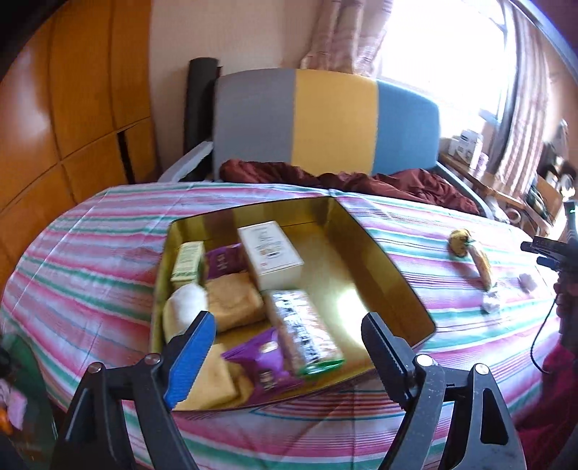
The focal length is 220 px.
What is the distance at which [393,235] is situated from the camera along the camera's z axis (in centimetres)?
38.9

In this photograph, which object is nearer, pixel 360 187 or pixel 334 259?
pixel 334 259

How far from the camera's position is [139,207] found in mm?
452

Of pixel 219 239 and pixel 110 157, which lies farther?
pixel 110 157

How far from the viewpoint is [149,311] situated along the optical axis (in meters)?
0.251

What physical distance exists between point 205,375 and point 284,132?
3.212 feet

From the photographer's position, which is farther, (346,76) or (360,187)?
(346,76)

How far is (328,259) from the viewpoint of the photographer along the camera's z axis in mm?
334

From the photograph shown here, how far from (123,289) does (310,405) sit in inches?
12.25

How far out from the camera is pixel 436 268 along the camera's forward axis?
32.9 centimetres

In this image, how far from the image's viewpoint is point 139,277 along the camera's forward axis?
0.295 m

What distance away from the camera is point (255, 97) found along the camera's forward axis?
0.823m

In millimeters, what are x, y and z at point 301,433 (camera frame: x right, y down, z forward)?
(13, 168, 155)

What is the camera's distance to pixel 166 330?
0.192m

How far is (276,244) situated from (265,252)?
20mm

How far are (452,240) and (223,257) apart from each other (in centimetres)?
43.5

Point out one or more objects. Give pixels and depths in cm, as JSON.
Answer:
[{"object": "gold-lined rectangular box", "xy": [383, 253], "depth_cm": 27.1}]

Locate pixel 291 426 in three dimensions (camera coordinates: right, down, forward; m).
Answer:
(0.004, 0.163, 0.161)
